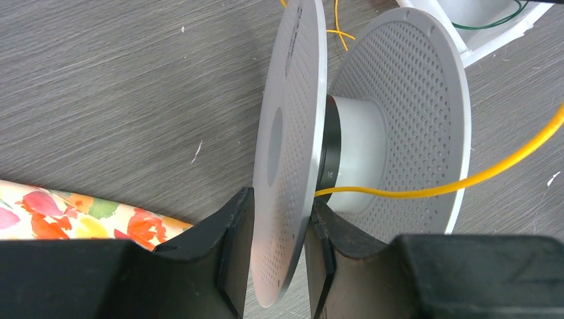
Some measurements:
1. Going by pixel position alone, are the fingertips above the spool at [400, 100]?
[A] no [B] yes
[A]
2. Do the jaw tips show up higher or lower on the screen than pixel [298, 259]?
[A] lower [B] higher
[B]
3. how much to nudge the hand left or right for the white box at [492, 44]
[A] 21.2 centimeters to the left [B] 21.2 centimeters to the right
[B]
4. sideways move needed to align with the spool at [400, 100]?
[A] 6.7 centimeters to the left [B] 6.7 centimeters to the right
[B]
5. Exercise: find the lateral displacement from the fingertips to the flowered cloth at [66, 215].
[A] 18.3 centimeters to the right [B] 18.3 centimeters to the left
[B]
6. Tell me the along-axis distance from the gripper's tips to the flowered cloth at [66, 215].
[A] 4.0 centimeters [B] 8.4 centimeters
[A]
